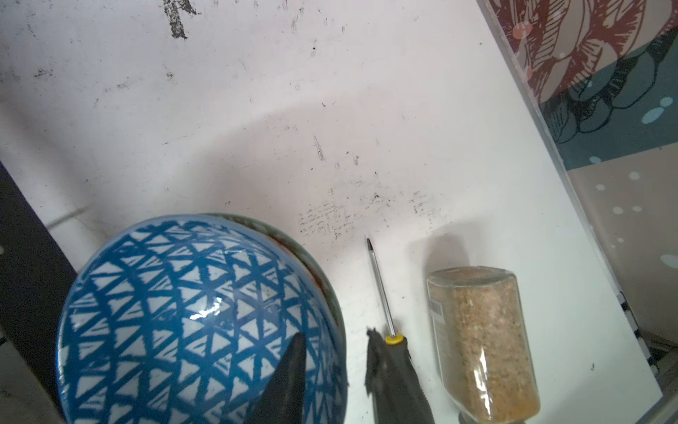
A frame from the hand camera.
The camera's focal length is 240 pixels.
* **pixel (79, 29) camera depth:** 18 cm.
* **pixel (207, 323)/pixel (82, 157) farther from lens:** Pixel (82, 157).
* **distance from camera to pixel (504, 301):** 16 cm.
